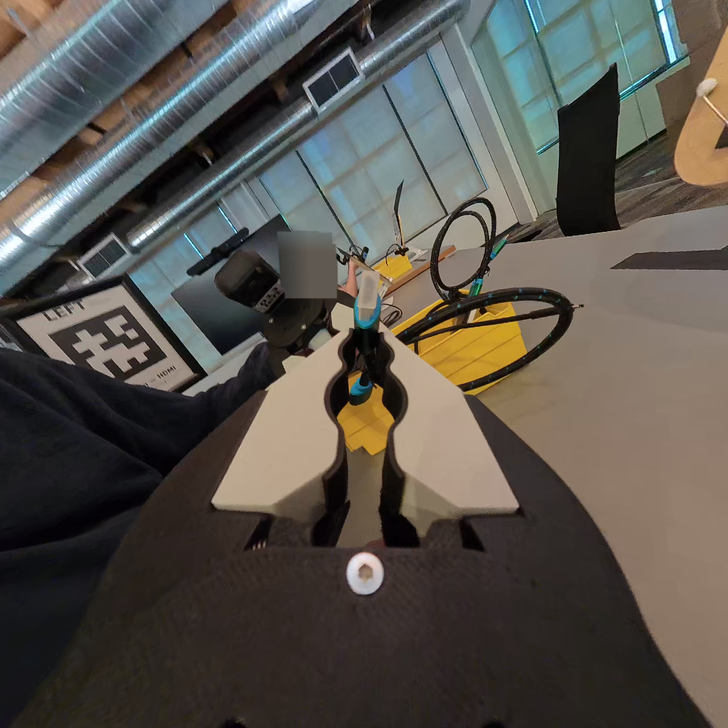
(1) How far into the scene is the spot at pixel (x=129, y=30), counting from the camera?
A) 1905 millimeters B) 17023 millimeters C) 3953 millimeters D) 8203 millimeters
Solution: A
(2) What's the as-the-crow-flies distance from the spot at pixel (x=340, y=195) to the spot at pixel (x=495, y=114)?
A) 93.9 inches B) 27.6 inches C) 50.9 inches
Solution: A
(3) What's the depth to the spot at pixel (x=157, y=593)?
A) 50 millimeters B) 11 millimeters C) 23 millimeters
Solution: A
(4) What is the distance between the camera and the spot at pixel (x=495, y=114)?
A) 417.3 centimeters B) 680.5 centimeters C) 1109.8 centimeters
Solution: A
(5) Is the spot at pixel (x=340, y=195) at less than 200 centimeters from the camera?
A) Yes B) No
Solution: B
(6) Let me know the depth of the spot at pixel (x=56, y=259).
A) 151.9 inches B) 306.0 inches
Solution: A
